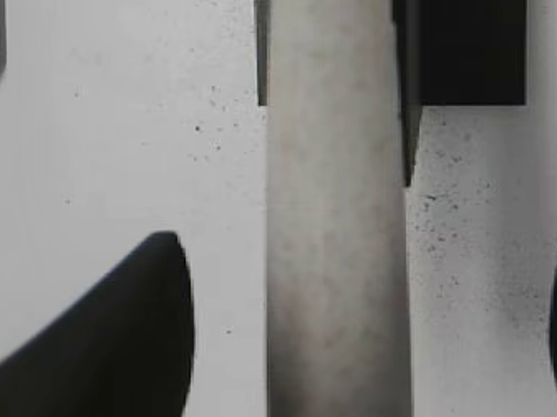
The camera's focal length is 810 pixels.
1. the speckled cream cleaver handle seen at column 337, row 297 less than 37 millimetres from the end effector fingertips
yep
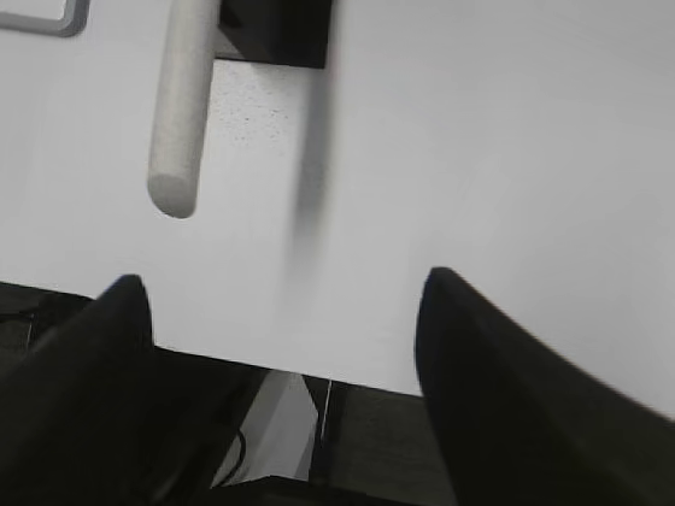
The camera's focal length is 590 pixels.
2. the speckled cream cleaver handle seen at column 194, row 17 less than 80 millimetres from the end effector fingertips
nope
